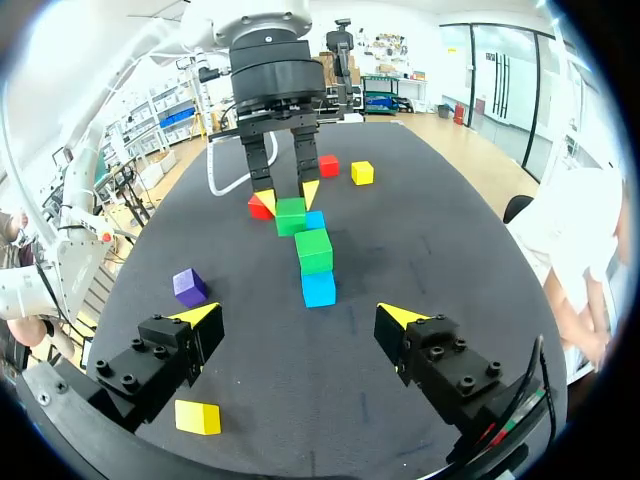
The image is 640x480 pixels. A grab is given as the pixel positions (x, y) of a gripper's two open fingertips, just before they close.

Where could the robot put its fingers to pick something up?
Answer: [[290, 274], [344, 267]]

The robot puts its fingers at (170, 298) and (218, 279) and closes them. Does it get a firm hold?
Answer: Yes

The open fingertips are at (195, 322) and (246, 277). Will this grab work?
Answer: No

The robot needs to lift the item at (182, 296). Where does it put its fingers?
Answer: [[173, 294], [216, 287]]

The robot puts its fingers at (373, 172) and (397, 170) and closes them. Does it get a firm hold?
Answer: No

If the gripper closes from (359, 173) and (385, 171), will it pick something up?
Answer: No

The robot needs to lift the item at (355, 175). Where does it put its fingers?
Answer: [[347, 178], [375, 175]]

